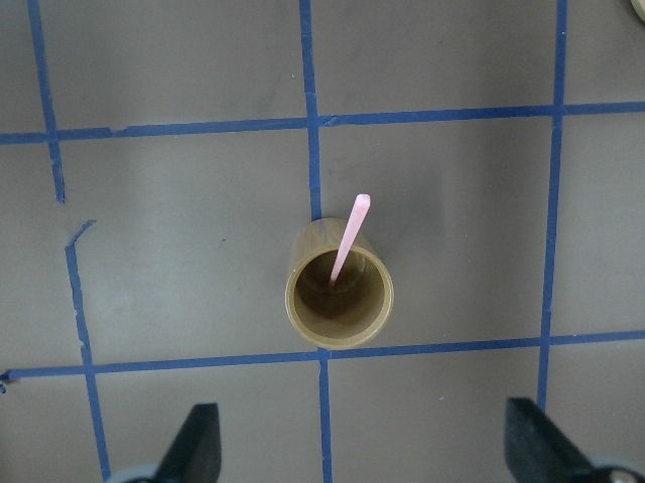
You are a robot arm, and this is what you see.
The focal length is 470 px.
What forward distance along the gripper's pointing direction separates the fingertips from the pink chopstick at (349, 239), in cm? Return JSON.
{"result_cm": 15.6}
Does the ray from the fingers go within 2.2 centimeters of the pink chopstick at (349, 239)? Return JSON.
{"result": false}
